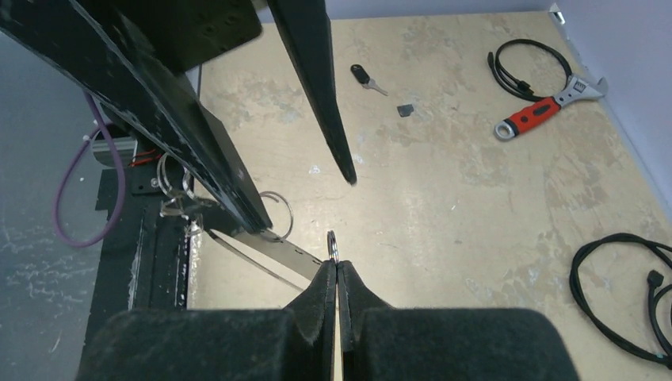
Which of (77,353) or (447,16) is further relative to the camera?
(447,16)

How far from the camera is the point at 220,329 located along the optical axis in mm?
32

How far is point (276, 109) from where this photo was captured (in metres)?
0.578

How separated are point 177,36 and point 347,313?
120 mm

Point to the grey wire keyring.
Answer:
(332,241)

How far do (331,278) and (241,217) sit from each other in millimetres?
43

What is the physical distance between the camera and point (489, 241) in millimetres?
489

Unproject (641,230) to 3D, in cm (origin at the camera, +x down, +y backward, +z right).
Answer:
(5.3, -50.7, 44.6)

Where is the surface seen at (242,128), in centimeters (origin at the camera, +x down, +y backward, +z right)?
(-10.7, -55.7, -16.1)

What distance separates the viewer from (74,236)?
45.9cm

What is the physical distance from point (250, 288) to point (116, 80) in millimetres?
386

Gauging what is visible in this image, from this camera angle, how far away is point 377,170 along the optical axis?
1.747ft

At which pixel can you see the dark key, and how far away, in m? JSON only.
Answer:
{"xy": [363, 75], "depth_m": 0.609}

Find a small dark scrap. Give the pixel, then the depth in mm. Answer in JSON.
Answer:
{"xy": [405, 110], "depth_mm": 587}

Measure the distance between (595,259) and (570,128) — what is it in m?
0.234

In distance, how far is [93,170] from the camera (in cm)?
50.3

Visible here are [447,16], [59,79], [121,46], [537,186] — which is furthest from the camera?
[447,16]

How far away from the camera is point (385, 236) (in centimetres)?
48.6

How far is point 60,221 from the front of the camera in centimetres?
46.7

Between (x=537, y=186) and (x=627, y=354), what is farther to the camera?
(x=537, y=186)
